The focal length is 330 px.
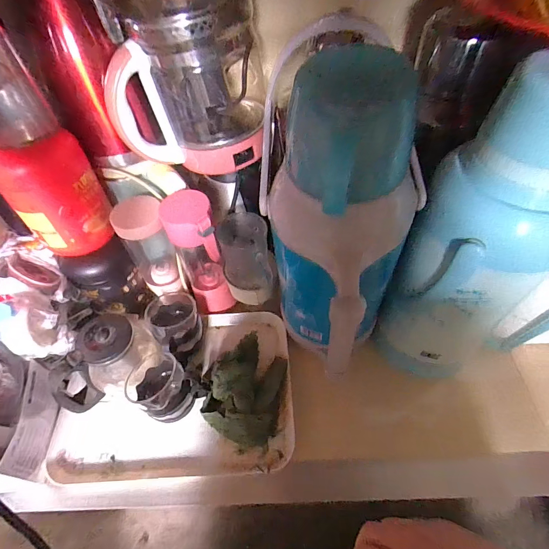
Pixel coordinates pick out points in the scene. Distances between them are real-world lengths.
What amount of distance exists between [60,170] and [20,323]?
0.683 feet

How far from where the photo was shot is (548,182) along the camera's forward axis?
11.06 inches

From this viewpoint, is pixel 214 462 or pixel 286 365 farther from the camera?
pixel 286 365

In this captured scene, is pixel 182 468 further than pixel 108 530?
No

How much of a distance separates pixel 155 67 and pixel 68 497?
23.38 inches

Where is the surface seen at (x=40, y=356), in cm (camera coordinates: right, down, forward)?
(-32.1, 11.2, 45.8)

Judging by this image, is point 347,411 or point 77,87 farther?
point 347,411

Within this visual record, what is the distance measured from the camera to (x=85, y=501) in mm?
493

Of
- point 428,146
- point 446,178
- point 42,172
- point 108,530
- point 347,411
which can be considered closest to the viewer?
point 446,178

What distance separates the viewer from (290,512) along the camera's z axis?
1.770ft

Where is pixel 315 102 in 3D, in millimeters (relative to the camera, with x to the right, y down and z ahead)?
(32, -133, 259)

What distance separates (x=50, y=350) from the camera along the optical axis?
46.3 cm

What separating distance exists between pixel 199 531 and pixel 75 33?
27.89 inches

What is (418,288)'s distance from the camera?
415 mm

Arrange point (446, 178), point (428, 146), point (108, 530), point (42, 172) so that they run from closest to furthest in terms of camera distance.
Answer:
point (446, 178) < point (42, 172) < point (428, 146) < point (108, 530)

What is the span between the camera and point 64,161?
1.344 ft

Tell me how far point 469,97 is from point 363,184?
0.268 meters

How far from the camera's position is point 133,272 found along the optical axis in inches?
21.62

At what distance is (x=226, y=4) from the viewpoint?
37.1 centimetres

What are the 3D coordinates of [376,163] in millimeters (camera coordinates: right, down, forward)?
(83, -91, 273)

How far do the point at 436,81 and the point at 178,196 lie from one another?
36.6 cm

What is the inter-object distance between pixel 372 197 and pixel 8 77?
1.369ft

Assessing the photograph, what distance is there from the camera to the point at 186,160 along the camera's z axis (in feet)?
1.605
